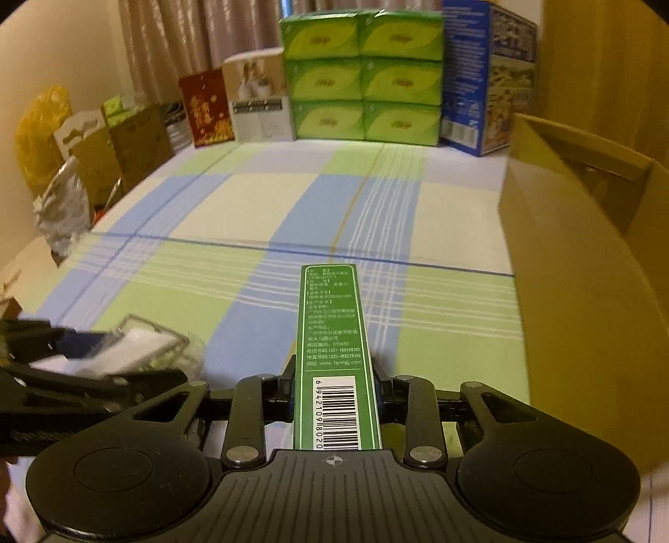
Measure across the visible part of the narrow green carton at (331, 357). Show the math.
True span ≈ 2.7 cm
Opposite edges: (296, 357), (370, 357)
Apparent span = 370 - 296 = 74 px
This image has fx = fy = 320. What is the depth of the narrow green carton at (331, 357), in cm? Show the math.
Depth = focal length × true span / apparent span = 320 × 2.7 / 74 = 11.7 cm
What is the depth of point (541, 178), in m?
0.186
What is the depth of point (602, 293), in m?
0.103
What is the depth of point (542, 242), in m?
0.186
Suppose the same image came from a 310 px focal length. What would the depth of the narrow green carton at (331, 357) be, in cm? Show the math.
Depth = focal length × true span / apparent span = 310 × 2.7 / 74 = 11.3 cm
